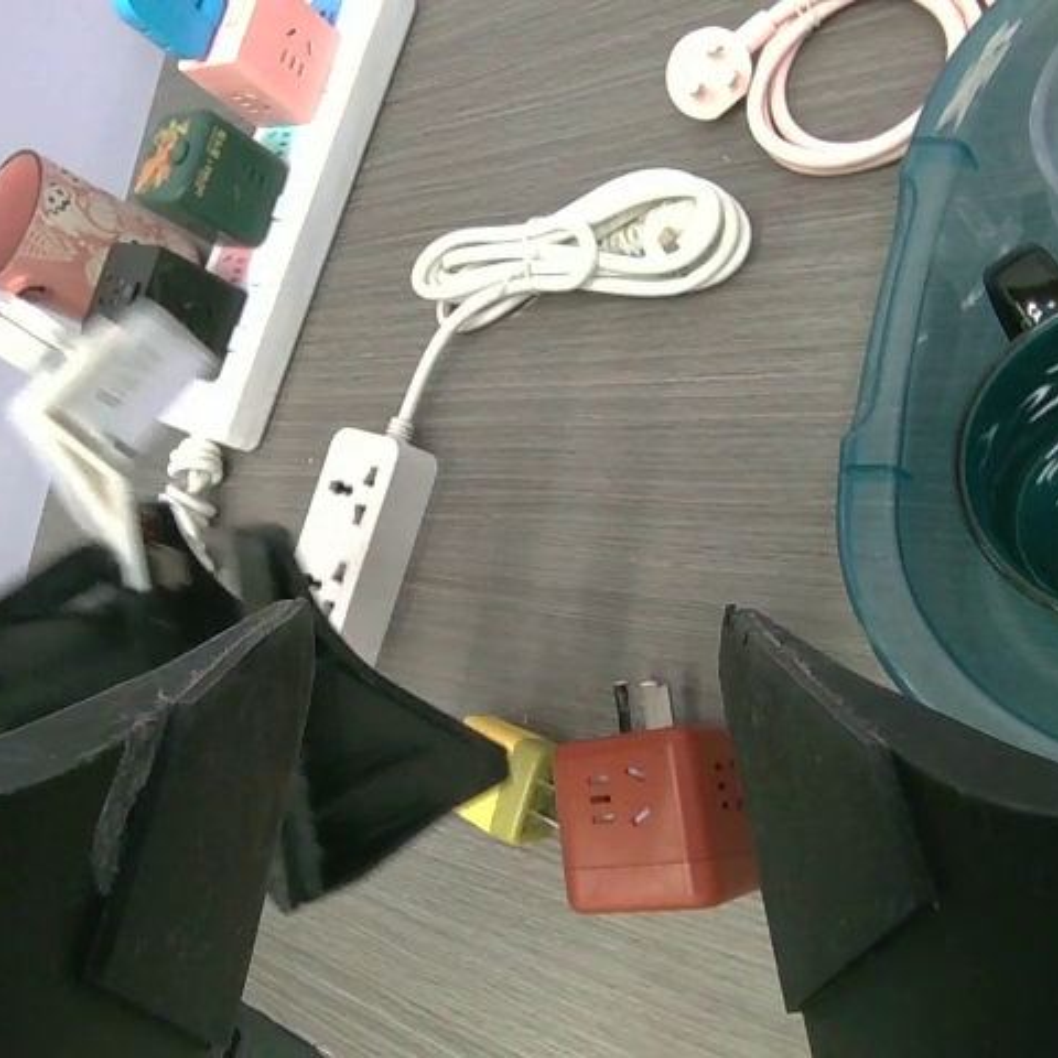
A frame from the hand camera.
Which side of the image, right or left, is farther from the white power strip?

right

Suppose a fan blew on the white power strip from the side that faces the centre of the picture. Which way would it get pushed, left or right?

left

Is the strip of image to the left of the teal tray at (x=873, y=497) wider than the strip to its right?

yes

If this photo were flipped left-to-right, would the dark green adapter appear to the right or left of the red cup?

left

